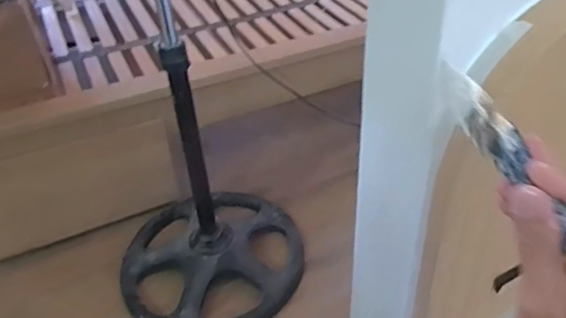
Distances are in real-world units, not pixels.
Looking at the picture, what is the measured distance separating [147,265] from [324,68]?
0.614m

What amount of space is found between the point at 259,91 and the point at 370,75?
0.800 m

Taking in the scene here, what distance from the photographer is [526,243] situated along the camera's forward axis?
0.277 meters

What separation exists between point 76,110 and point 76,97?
0.161 feet

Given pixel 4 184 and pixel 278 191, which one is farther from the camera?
pixel 278 191

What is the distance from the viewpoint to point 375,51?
0.478m

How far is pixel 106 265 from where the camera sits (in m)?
1.273

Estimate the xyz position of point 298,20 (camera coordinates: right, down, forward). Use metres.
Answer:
(0.051, -0.444, 1.626)

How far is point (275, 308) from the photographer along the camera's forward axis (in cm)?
114.3

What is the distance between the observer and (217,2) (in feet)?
5.688

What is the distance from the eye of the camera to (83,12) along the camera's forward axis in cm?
164.9

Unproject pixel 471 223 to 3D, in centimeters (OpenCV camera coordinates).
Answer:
(16.6, 5.7, 44.1)

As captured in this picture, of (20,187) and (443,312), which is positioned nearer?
(443,312)

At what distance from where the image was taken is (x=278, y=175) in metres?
1.456

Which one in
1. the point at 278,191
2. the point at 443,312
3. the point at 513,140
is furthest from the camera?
the point at 278,191

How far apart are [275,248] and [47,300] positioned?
51.5 centimetres

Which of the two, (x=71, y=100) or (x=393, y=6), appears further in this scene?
(x=71, y=100)

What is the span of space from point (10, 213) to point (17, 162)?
0.445 feet

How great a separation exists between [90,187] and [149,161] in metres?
0.143

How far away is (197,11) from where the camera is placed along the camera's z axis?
172.3cm

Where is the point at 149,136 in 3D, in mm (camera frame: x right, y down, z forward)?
(-307, -53, 1236)

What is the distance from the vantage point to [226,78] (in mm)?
1227

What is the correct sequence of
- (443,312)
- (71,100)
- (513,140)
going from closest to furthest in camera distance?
1. (513,140)
2. (443,312)
3. (71,100)
